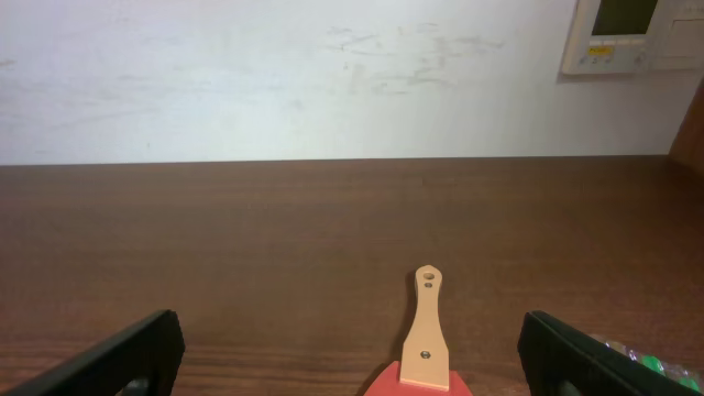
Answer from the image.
In the wrist camera image, what side-to-side and up-down translation aligns the tool tip with the wooden handle, in cm? About 5.7 cm right and 14.8 cm down.
How far should I advance the hand so its fingertips are level with the wooden handle, in cm? Close to 12.1 cm.
